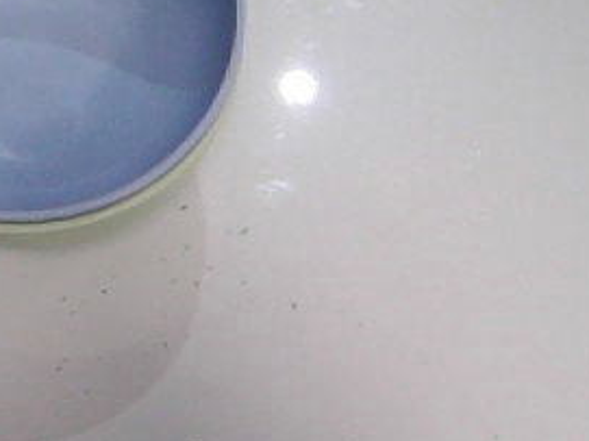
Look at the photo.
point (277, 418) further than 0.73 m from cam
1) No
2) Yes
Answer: 1
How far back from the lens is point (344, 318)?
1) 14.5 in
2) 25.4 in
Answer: 1
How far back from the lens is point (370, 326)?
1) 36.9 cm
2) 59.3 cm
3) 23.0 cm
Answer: 1
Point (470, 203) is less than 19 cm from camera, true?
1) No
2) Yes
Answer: 1
